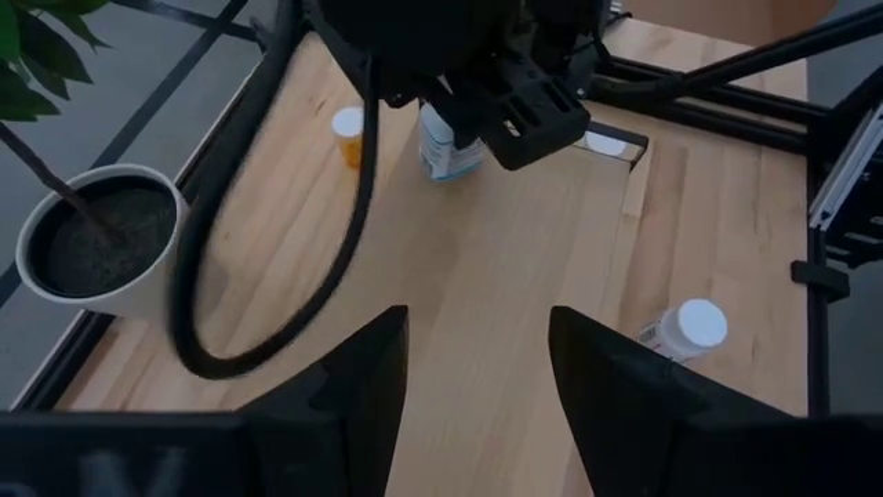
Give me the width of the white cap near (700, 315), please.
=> 4.3 cm.
